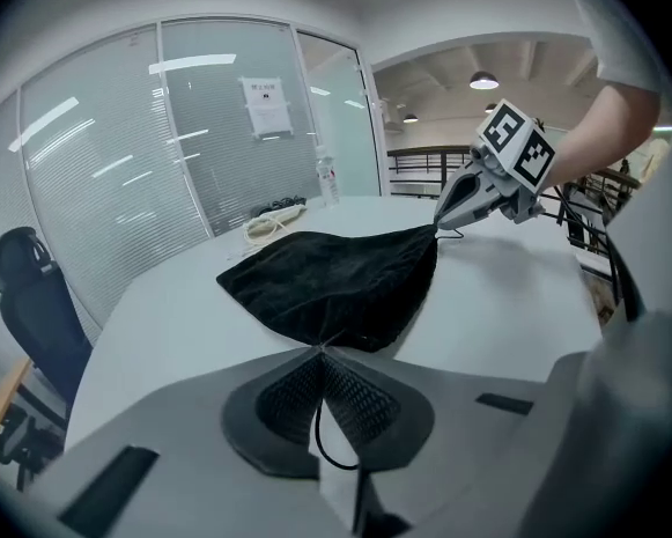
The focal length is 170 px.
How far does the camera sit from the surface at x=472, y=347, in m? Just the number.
0.130
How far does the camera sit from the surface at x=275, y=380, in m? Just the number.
0.068
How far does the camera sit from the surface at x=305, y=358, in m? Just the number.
0.093
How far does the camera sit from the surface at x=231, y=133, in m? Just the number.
0.863
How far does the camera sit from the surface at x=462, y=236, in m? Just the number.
0.292
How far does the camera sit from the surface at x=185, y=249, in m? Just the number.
0.910
